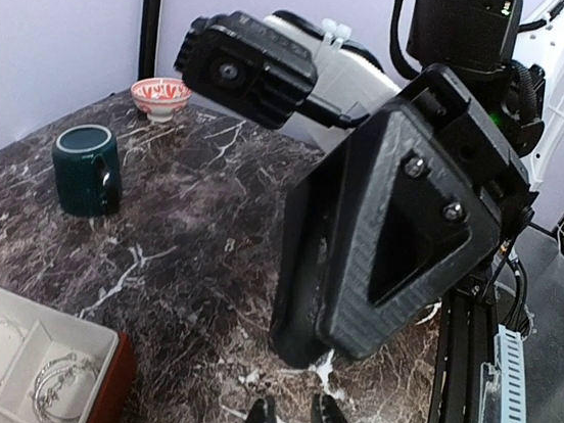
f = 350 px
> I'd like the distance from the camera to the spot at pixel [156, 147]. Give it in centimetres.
Approximately 53.6 cm.
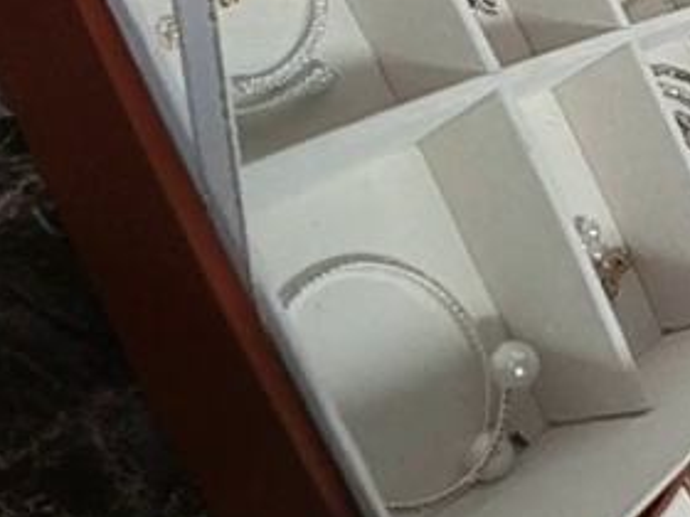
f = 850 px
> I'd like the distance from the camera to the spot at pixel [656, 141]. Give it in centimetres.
Approximately 21.1 cm.
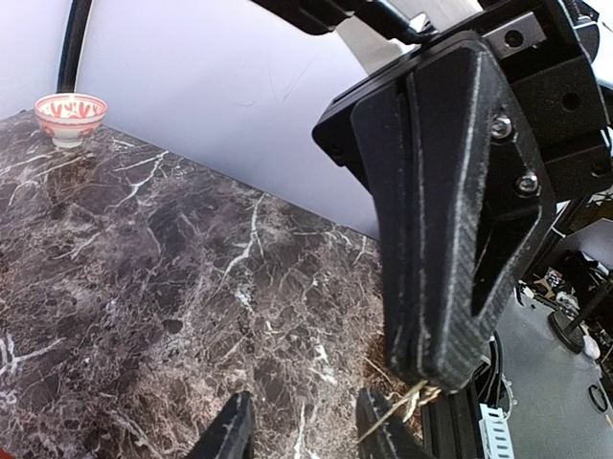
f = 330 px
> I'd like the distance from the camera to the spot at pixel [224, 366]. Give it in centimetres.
Approximately 24.1 cm.
